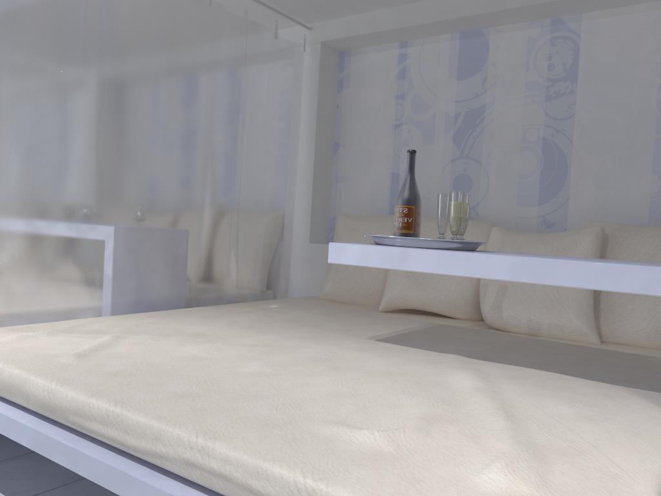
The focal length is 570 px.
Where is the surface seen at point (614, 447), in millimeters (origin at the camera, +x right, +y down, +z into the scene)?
(541, 380, 1092)

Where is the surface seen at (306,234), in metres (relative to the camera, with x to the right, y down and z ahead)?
(-0.14, -0.08, 3.40)

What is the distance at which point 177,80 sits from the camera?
2.63 metres

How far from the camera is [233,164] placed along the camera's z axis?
117 inches

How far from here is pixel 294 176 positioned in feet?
11.0

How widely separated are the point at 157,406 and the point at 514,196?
221 centimetres

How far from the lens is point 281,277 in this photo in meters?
3.35

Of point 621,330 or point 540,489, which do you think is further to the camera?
point 621,330

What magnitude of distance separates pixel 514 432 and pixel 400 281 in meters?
1.67

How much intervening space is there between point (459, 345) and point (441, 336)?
17 centimetres

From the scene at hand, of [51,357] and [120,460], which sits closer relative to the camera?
[120,460]

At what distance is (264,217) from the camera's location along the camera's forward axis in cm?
318

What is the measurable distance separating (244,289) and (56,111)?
4.20 feet

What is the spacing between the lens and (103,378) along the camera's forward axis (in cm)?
139

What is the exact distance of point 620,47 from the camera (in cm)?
262

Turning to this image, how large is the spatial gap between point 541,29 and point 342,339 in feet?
6.20

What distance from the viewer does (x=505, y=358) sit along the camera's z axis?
1.88 metres

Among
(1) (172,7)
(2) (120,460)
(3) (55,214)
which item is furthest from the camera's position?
(1) (172,7)

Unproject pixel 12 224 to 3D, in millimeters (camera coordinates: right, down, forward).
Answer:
(-1139, -84, 2051)

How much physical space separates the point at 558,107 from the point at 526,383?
172 cm

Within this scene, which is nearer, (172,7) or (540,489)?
(540,489)

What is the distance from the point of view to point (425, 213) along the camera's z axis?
318 centimetres

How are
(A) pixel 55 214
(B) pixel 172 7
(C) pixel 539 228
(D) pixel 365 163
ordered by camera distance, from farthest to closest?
(D) pixel 365 163 → (C) pixel 539 228 → (B) pixel 172 7 → (A) pixel 55 214
